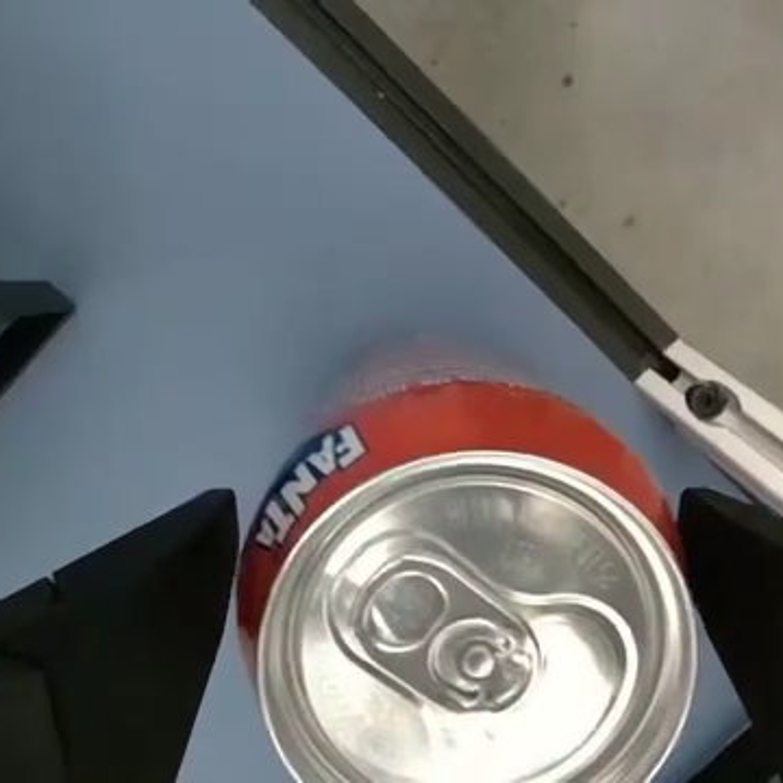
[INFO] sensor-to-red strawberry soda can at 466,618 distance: 87 mm
